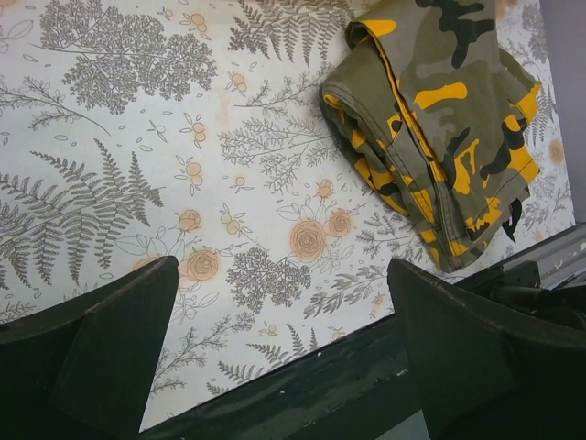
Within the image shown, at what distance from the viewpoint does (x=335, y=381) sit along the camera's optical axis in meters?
0.368

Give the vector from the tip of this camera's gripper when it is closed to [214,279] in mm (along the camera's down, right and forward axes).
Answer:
(31, -61, 165)

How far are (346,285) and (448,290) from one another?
0.898ft

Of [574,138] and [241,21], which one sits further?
[574,138]

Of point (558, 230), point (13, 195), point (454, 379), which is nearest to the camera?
point (454, 379)

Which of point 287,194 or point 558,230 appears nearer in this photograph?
point 287,194

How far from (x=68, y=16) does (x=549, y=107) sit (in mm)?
641

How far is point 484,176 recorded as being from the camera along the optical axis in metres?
0.426

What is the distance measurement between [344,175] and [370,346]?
0.186m

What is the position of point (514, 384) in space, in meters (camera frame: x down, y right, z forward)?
(0.031, 0.044, 0.069)

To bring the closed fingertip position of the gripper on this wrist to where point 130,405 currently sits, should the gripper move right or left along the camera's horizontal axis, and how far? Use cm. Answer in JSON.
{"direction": "left", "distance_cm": 4.5}

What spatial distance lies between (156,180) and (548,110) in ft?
1.936

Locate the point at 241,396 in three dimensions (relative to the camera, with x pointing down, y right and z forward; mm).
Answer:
(157, -40, 323)

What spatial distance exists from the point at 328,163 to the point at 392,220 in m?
0.102

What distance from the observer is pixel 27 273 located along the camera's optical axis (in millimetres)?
255

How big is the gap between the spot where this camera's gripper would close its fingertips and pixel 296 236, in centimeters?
20.1

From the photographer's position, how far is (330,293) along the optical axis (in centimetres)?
36.6

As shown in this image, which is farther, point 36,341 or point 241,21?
point 241,21

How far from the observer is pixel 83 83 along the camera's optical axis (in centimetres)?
27.3

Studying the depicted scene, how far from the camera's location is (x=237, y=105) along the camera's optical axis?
1.073ft

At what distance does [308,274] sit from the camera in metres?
0.355

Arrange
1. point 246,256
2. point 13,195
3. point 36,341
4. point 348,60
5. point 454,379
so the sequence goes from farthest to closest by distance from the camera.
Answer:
point 348,60, point 246,256, point 13,195, point 454,379, point 36,341

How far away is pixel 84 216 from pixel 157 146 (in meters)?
0.079

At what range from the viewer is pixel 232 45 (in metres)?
0.326

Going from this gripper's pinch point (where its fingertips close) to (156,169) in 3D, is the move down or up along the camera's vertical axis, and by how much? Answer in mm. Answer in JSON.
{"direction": "up", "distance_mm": 63}

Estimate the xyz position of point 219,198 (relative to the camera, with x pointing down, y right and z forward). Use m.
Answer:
(-0.022, -0.059, 0.318)

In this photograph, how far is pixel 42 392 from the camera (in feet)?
0.224
